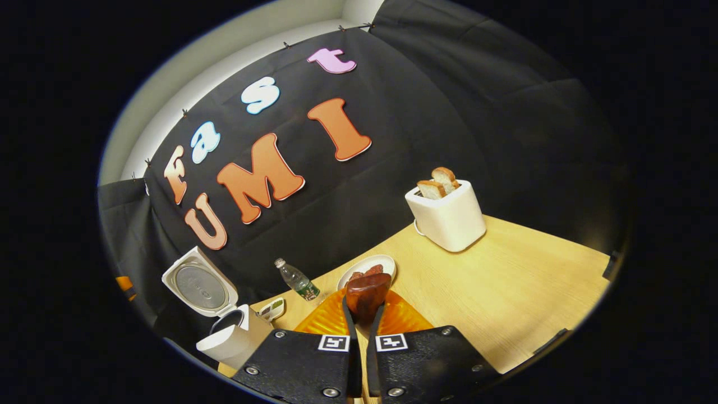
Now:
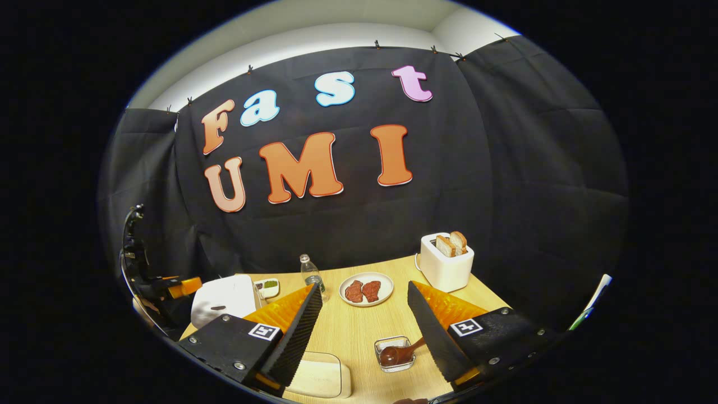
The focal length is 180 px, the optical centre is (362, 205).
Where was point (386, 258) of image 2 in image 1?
[385, 236]
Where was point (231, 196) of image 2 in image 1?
[213, 233]
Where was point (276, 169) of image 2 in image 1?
[237, 190]
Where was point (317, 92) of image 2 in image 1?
[246, 104]
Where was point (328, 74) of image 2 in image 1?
[250, 86]
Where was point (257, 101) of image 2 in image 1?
[199, 136]
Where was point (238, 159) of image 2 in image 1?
[203, 195]
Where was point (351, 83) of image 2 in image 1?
[273, 84]
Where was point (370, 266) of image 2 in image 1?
[369, 252]
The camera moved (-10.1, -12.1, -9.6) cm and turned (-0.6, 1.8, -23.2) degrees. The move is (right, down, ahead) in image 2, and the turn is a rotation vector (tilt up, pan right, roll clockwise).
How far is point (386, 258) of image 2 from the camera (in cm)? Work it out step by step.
In image 1: (385, 236)
Lens distortion: too large to triangulate
Estimated depth ≈ 87.0 cm
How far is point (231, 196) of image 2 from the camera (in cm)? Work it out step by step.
In image 1: (213, 233)
Lens distortion: too large to triangulate
Estimated depth ≈ 76.7 cm
